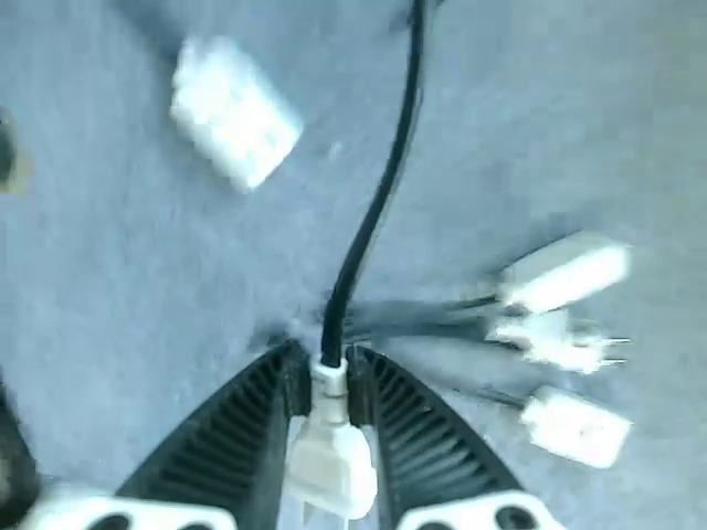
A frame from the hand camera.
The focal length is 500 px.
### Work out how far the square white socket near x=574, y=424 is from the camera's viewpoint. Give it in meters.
0.266 m

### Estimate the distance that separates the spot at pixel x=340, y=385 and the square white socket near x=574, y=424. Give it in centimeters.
19.4 cm

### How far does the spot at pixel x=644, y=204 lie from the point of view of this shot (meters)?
0.264 m

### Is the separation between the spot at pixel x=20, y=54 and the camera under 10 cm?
Nope

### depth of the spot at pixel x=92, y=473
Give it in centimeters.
24.9 cm

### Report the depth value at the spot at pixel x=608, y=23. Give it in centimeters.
23.7 cm

